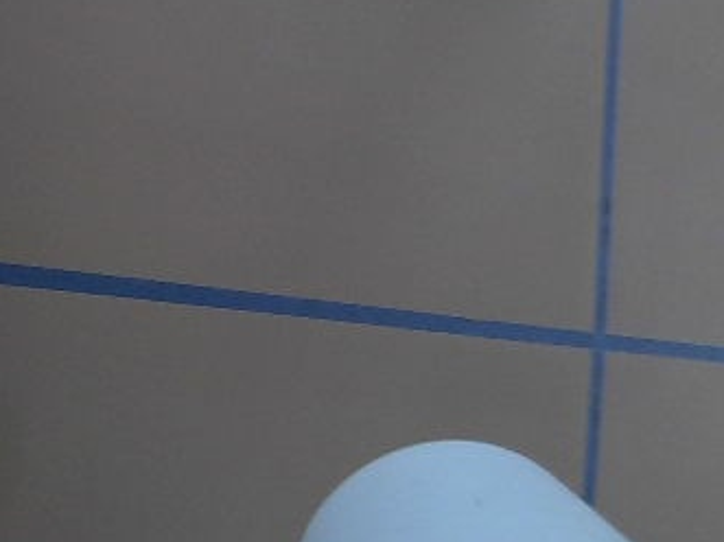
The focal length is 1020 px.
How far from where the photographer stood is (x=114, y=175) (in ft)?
1.514

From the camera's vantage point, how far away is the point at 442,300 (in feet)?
1.786

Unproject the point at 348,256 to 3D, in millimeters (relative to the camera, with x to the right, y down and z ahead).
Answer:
(-7, -7, 519)

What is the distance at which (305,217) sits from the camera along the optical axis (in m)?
0.508

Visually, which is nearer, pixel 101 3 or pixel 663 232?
pixel 101 3

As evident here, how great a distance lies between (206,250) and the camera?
1.579ft

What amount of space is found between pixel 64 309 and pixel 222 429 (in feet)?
0.310

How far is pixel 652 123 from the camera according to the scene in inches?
24.55

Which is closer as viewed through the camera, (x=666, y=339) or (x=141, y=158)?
(x=141, y=158)

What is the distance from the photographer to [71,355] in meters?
0.446

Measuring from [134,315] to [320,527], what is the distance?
27.3cm

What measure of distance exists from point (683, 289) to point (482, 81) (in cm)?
17.8

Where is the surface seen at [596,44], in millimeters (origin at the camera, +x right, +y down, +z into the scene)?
(135, -132, 606)

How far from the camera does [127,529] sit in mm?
455

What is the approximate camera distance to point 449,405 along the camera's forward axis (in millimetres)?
543

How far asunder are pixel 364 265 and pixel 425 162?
6.7 centimetres

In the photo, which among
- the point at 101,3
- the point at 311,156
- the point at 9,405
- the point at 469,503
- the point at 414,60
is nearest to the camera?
the point at 469,503

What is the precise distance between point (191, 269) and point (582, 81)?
264mm

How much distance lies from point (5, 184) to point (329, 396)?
188 millimetres

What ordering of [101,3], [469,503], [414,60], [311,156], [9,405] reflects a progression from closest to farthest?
1. [469,503]
2. [9,405]
3. [101,3]
4. [311,156]
5. [414,60]

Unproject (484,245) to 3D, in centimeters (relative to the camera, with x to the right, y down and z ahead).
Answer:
(6.5, -1.4, 56.0)

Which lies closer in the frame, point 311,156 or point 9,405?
point 9,405

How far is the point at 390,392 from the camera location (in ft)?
1.726
